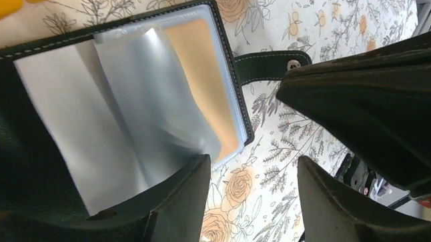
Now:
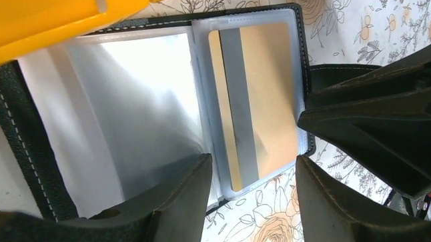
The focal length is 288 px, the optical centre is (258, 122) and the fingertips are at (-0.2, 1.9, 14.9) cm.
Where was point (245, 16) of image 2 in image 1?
[160, 18]
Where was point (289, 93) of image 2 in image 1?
[217, 87]
